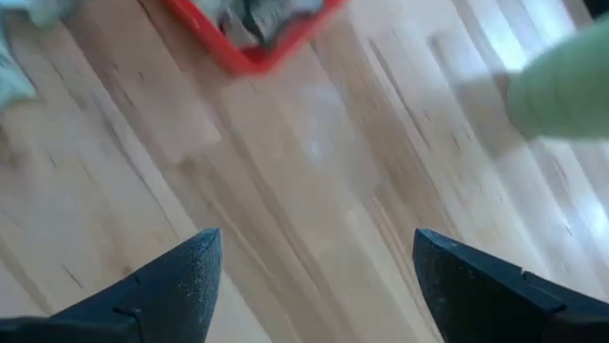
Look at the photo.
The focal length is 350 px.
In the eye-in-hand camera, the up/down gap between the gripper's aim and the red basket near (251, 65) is 1.9 inches up.
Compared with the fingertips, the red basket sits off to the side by 1.2 inches to the left.
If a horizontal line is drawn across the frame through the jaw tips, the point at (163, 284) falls below it.
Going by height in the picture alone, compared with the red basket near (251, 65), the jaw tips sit lower.
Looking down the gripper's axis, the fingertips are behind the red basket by 3.6 inches.
